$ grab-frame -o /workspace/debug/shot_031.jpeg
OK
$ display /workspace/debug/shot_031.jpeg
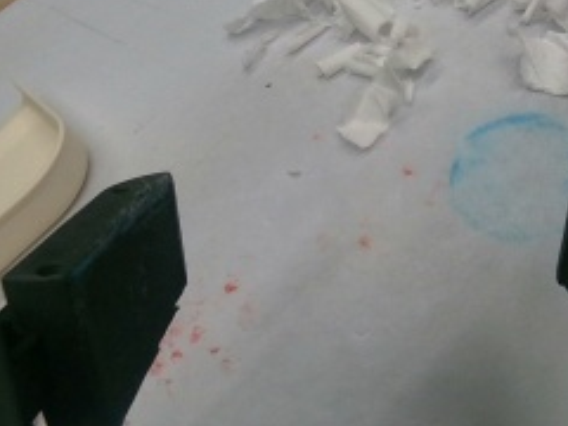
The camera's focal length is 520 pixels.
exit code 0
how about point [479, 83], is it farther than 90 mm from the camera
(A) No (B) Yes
(B) Yes

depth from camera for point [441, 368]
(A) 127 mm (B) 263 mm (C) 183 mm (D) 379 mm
(A) 127 mm

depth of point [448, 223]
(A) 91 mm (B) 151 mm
(B) 151 mm

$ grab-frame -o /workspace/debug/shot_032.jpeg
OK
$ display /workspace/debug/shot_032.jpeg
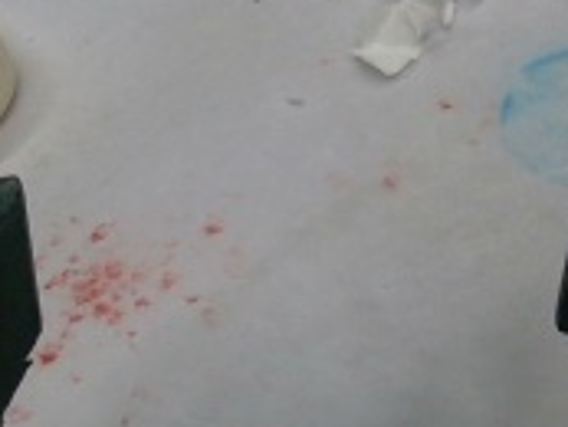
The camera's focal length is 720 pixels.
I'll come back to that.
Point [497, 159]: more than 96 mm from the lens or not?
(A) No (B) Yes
(B) Yes

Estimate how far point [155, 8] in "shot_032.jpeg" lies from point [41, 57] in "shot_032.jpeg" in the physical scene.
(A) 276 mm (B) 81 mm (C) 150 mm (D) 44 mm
(D) 44 mm

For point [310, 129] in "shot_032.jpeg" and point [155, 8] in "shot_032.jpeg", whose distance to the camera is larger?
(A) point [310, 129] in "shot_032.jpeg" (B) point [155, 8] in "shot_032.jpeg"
(B) point [155, 8] in "shot_032.jpeg"

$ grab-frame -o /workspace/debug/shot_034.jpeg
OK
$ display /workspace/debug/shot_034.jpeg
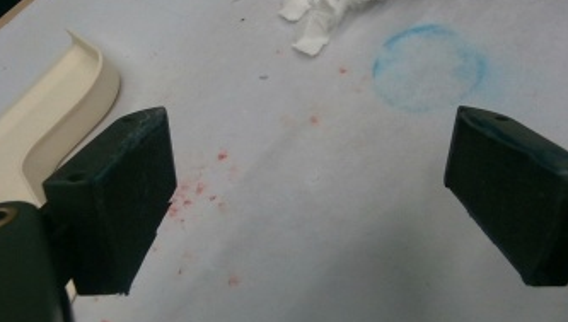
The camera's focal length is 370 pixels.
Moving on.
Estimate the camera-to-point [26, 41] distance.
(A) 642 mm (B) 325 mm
(B) 325 mm

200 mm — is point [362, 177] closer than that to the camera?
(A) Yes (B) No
(A) Yes

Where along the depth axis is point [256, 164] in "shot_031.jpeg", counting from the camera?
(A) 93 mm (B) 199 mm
(B) 199 mm

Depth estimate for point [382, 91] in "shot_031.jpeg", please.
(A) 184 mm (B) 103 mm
(A) 184 mm

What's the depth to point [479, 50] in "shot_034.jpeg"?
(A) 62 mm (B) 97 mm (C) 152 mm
(C) 152 mm

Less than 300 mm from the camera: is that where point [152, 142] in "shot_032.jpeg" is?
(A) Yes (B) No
(A) Yes

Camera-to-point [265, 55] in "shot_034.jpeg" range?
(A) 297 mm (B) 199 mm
(B) 199 mm

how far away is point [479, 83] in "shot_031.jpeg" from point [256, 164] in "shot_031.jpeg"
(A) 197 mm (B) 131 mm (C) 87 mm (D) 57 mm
(C) 87 mm

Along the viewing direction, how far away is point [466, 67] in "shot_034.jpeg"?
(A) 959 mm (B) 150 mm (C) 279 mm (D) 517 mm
(B) 150 mm

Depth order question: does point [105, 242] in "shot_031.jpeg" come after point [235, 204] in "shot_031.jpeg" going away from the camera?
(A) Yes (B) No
(B) No

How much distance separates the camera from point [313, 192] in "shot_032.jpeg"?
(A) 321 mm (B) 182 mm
(B) 182 mm

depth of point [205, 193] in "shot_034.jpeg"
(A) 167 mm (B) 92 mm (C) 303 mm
(A) 167 mm

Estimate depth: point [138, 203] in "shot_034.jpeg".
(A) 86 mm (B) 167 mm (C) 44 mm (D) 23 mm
(A) 86 mm

